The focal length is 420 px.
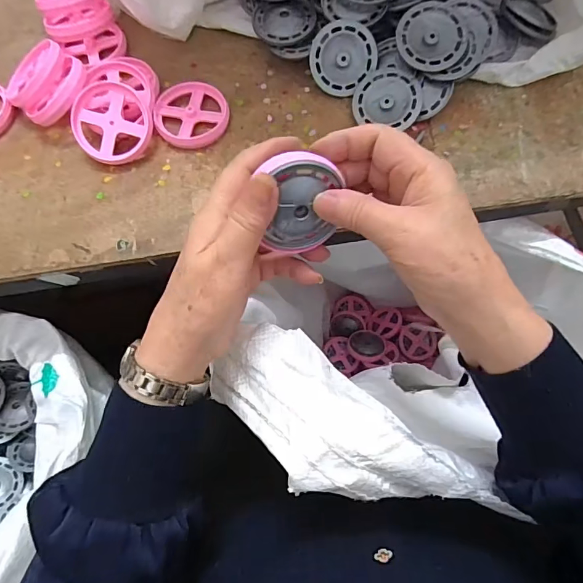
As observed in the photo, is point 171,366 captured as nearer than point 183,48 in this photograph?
Yes

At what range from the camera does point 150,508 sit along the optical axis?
25.4cm

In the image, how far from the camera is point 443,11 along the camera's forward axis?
1.198ft

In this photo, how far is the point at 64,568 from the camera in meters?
0.23

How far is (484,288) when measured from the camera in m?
0.22

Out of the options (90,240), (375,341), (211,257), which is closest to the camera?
(211,257)

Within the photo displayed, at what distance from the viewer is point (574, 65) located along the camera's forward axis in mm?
378

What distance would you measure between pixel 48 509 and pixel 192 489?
0.09 metres

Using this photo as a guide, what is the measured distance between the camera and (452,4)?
1.221 feet

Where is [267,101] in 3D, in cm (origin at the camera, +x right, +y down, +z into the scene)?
(-2.2, -17.2, 39.3)

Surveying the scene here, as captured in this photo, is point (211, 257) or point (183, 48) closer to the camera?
point (211, 257)

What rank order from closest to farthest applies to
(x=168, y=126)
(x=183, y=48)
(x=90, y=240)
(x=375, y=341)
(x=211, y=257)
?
(x=211, y=257) < (x=90, y=240) < (x=168, y=126) < (x=183, y=48) < (x=375, y=341)

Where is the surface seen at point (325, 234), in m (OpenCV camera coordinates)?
(0.022, -0.037, 0.276)

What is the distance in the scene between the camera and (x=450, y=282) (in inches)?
8.65

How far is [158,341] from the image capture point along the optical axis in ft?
0.79

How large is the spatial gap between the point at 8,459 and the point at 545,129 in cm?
64.4

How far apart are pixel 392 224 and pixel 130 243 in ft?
0.70

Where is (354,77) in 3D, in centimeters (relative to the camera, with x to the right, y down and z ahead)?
(5.6, -19.0, 38.5)

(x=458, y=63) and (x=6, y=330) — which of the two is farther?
(x=6, y=330)

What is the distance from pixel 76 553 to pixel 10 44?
47.2 centimetres

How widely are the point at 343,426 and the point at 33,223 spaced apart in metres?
0.29

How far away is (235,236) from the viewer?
0.23 meters

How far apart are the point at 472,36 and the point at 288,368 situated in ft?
1.05
